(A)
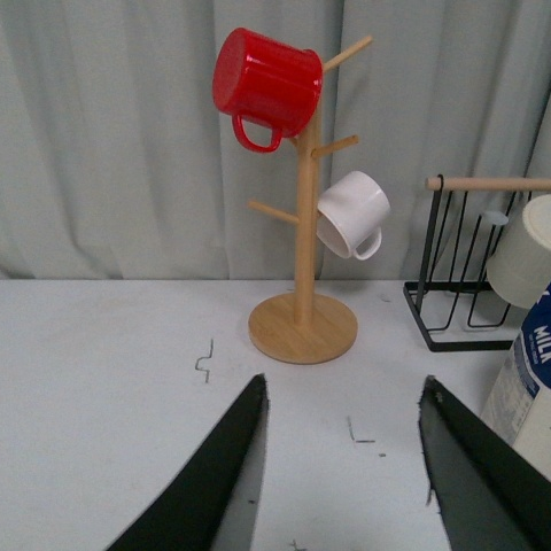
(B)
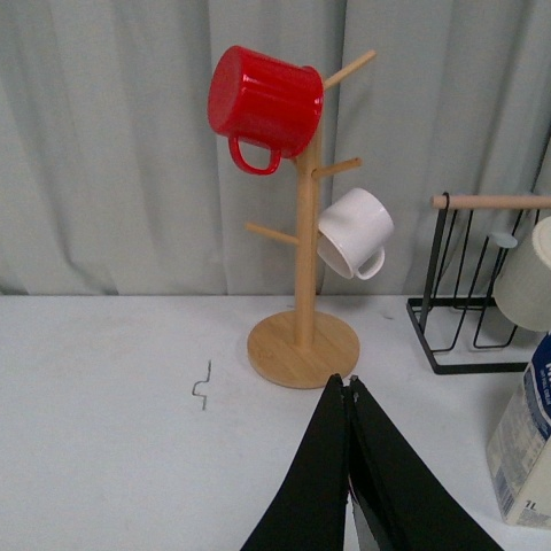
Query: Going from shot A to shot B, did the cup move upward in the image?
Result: no
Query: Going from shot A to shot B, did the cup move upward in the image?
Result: no
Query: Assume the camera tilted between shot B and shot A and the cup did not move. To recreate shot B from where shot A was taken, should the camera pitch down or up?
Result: up
